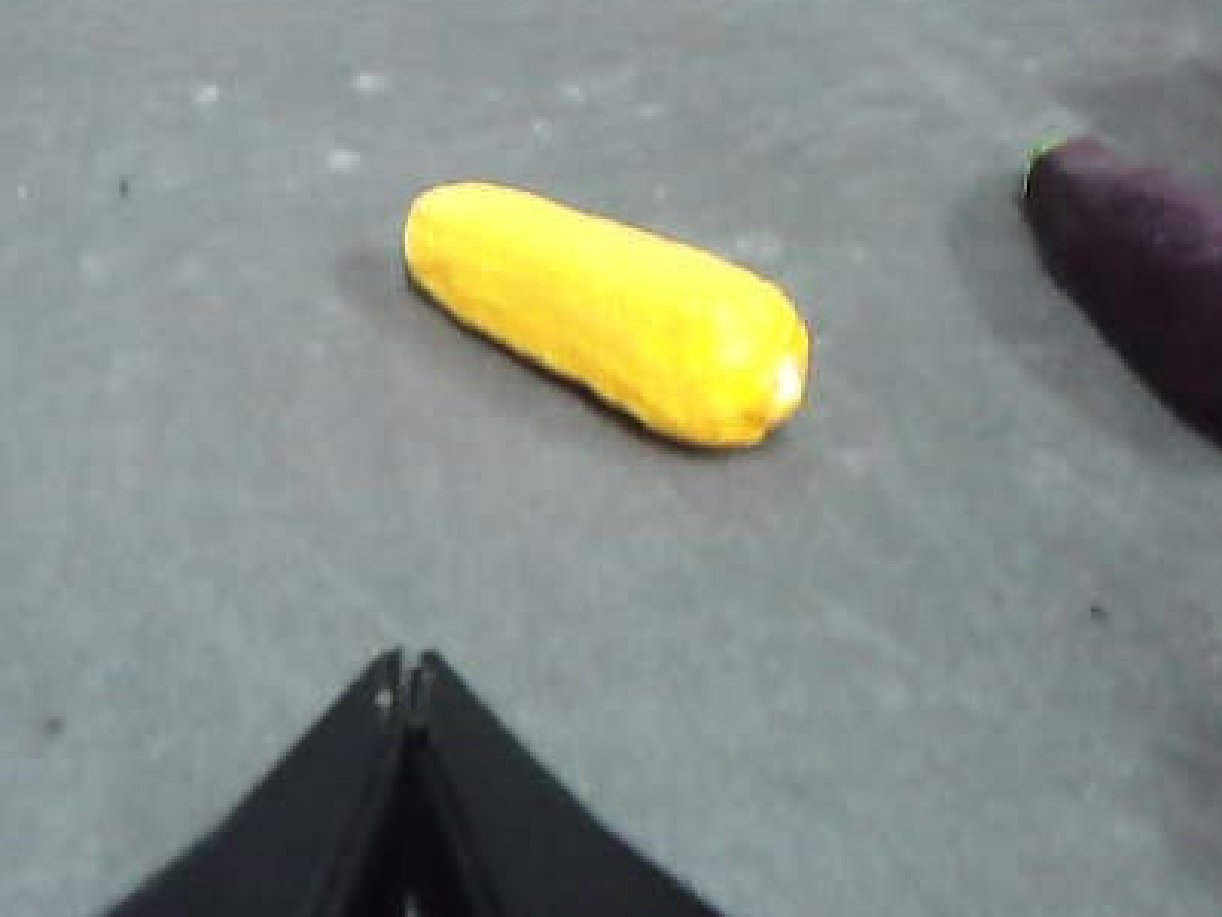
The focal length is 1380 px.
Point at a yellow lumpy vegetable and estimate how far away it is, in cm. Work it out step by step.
Location: (604, 312)
Opposite edges: (572, 381), (639, 230)
Apparent size = sqrt((639 - 572)^2 + (381 - 230)^2) = 165 px
Actual size: about 4.3 cm
Depth = focal length * actual size / apparent size = 1380 * 4.3 / 165 = 36.0 cm
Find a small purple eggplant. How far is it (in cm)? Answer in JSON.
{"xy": [1205, 297], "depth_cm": 34.6}
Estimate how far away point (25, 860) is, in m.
0.248
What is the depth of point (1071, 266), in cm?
40.8
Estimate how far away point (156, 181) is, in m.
0.475
